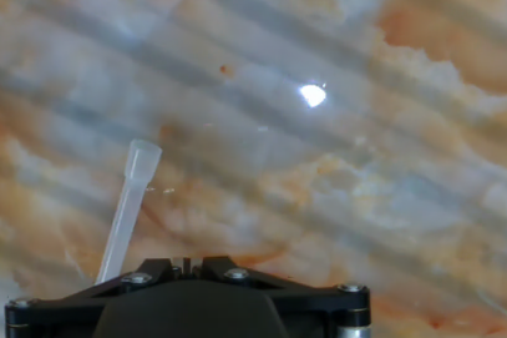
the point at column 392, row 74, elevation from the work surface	0.0 cm
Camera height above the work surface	26.5 cm
